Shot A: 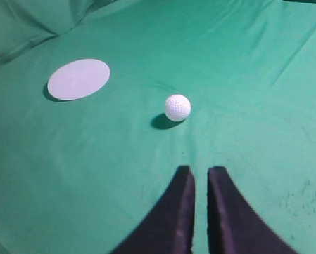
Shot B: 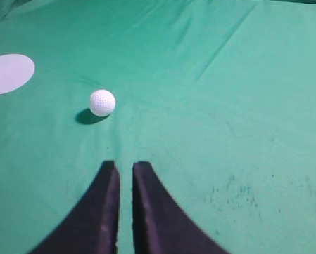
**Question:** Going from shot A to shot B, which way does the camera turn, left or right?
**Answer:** right

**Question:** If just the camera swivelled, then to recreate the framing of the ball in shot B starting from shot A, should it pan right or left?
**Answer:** right

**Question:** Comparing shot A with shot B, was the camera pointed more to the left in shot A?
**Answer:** yes

